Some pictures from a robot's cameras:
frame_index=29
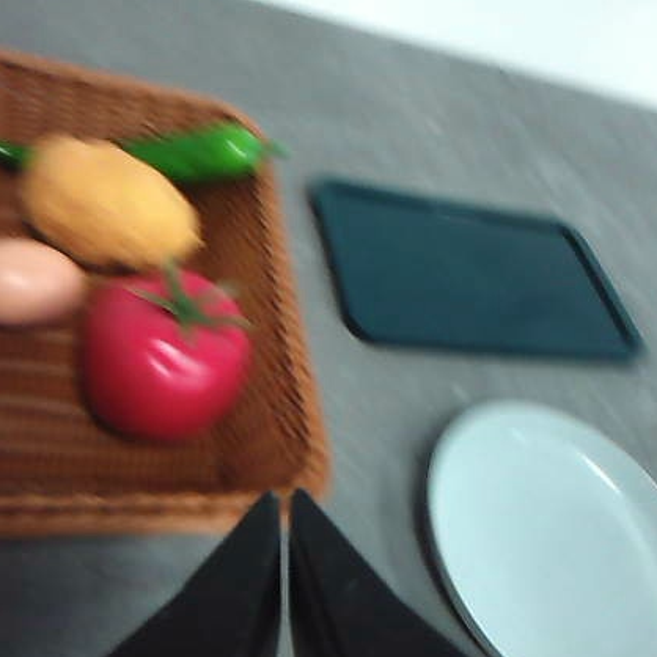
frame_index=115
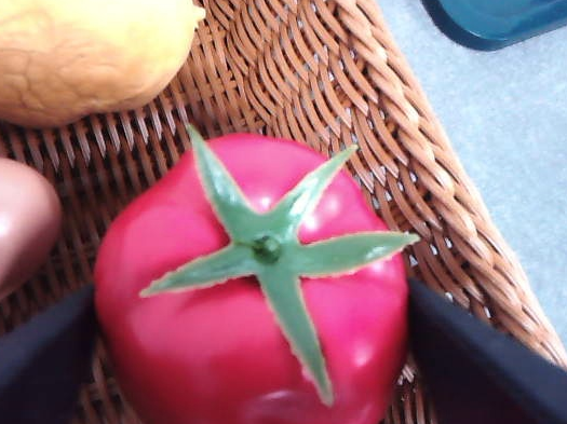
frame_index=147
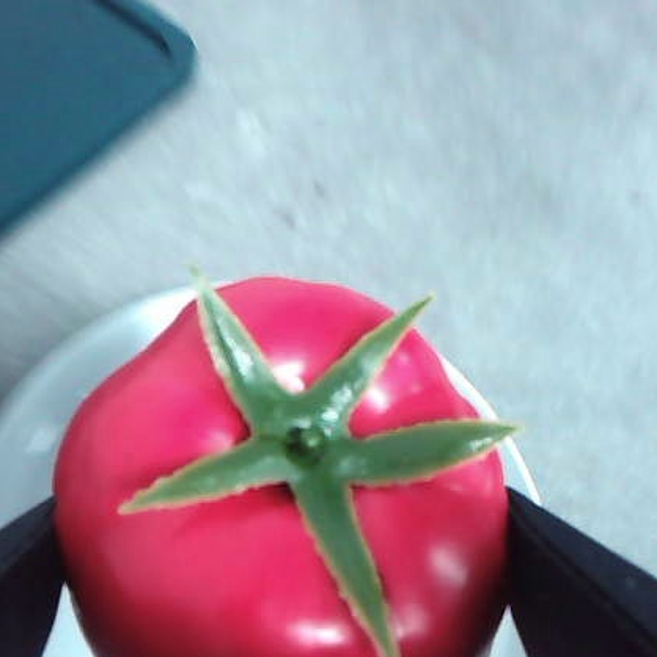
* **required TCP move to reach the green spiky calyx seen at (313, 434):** Right: 3 millimeters, up: 17 millimeters and back: 4 millimeters.
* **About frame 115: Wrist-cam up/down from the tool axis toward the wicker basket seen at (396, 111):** Up.
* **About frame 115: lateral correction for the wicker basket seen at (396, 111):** Right.
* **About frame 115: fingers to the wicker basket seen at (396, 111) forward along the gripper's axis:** 32 millimeters.
